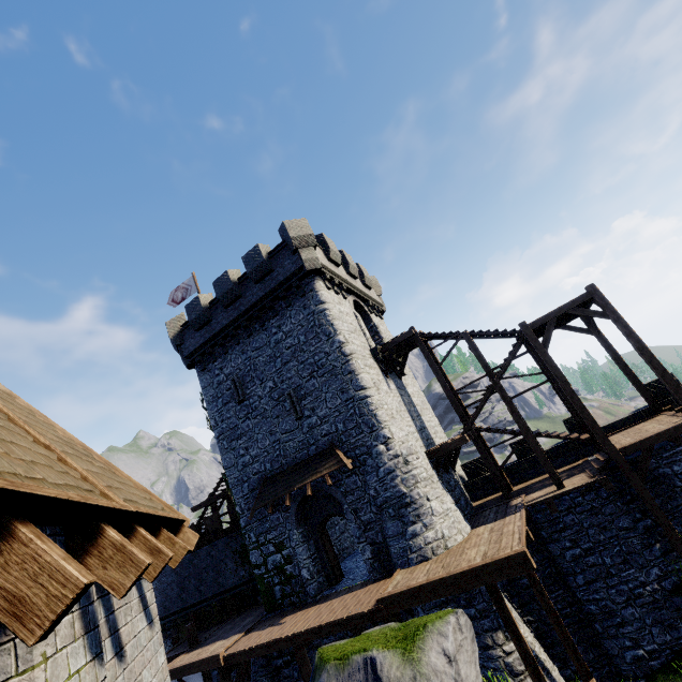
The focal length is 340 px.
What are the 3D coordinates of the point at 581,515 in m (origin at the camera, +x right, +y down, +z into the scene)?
(9.45, 6.85, 13.49)

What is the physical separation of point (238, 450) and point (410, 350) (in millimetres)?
11497

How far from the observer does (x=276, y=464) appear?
57.4 ft

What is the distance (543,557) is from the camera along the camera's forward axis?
1374cm

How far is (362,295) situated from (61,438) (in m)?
19.6

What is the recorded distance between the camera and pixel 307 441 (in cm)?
1686

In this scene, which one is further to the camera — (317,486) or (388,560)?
(317,486)

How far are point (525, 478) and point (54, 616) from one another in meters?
21.1

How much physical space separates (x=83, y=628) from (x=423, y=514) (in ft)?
43.0

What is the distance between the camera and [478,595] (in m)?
12.0

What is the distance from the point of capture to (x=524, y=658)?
9.48 meters

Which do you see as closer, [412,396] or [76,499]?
[76,499]

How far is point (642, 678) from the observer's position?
1139 cm

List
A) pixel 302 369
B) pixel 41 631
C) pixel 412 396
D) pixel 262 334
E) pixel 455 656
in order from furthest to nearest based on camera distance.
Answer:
pixel 412 396 > pixel 262 334 > pixel 302 369 > pixel 455 656 > pixel 41 631

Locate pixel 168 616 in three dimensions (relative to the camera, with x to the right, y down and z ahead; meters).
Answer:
(-10.61, 16.95, 21.13)

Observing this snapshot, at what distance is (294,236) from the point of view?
59.2 ft

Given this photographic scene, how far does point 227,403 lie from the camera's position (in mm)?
19637

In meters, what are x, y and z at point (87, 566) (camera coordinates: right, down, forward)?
(-2.03, 1.80, 2.74)

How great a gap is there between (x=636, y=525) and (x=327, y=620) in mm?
11918

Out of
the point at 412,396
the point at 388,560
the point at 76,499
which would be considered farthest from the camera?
the point at 412,396

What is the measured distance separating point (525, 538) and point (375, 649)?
9.47 meters

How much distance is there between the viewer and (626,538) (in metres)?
12.8

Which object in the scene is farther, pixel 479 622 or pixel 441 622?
pixel 479 622
